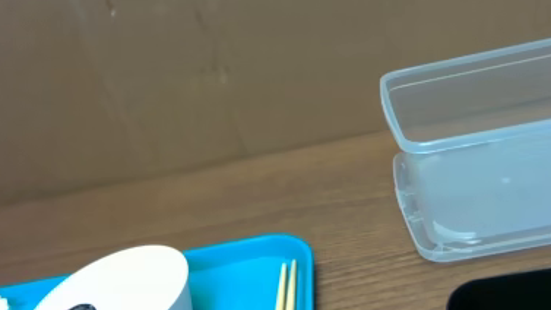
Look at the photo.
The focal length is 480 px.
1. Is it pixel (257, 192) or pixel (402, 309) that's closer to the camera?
Pixel (402, 309).
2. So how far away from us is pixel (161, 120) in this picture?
Roughly 65.3 cm.
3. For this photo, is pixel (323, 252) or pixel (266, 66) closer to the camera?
Pixel (323, 252).
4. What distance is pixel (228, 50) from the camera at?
Roughly 59.6 cm.
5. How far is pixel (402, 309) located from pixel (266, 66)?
Roughly 36.4 cm.
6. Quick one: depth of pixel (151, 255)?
Roughly 39.8 cm.
